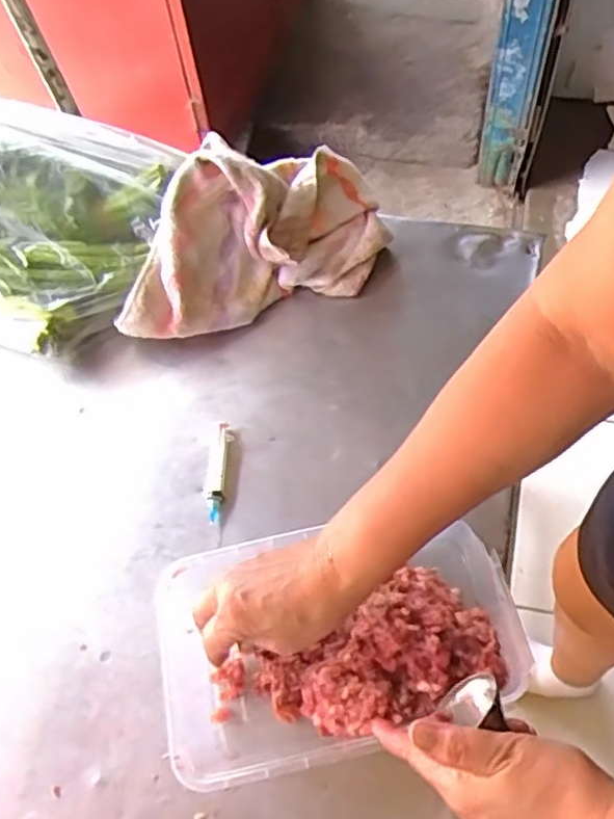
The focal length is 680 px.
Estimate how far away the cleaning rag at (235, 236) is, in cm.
69.9
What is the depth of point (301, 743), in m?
0.510
